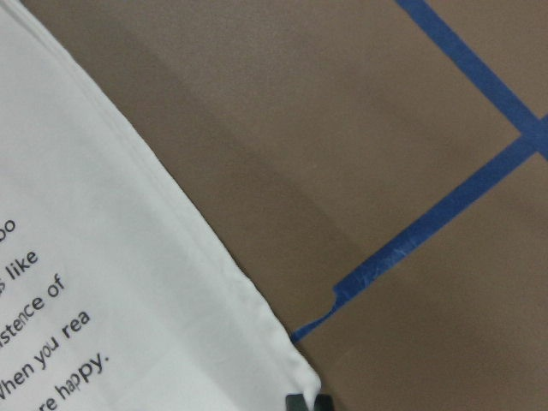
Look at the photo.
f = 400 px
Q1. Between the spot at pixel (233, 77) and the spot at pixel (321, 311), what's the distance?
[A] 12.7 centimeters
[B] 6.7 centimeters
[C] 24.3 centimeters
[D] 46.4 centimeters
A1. [A]

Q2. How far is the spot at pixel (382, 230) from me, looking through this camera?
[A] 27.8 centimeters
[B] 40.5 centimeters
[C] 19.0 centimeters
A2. [C]

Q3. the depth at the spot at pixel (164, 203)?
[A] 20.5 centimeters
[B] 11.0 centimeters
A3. [A]

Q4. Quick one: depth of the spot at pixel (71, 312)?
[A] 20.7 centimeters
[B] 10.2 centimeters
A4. [A]

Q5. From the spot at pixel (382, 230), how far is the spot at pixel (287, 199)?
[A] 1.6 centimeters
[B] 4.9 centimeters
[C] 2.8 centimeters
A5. [B]

